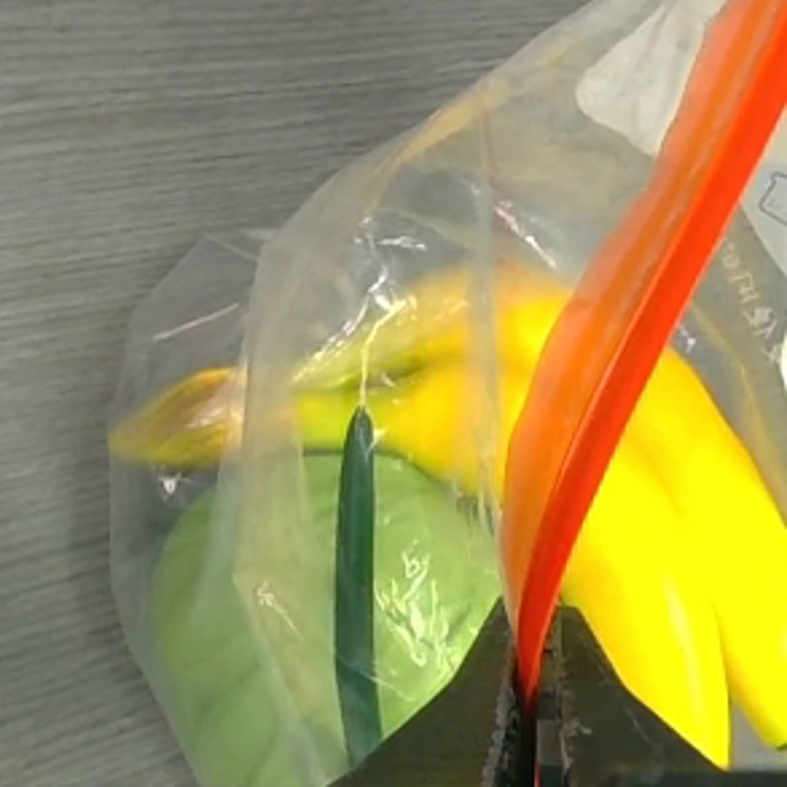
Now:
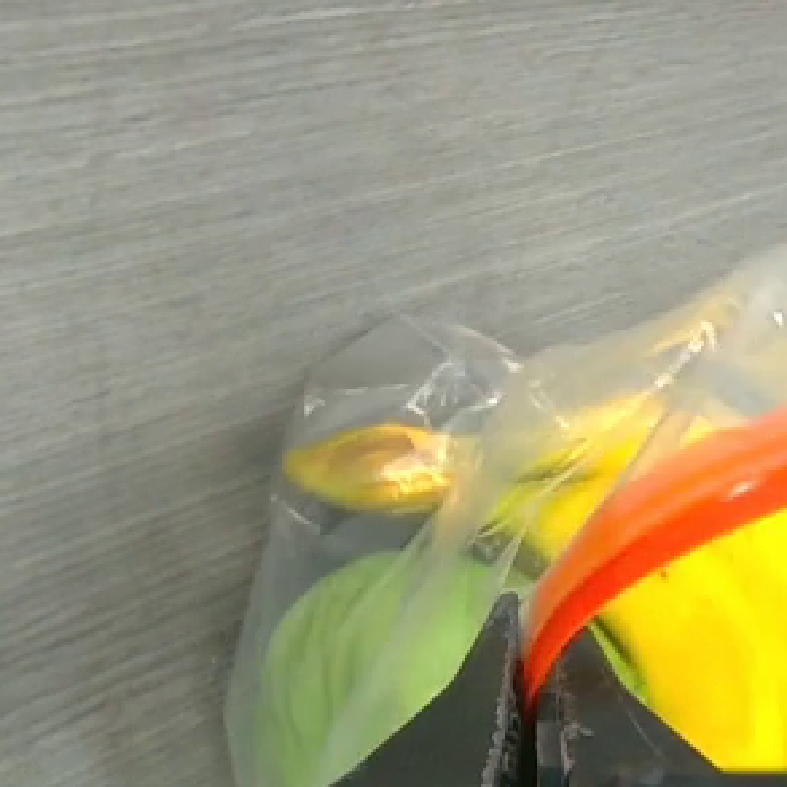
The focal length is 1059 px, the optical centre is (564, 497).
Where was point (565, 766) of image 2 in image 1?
on the gripper
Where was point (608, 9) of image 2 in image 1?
hidden
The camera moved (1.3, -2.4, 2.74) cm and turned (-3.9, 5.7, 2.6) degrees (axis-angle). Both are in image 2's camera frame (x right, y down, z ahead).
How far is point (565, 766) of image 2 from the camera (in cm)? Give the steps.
Match in image 1: it moves with the camera, so can't triangulate
Depth: about 8.8 cm
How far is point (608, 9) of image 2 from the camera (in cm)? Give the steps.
Match in image 1: hidden, so can't triangulate
Depth: about 36.9 cm
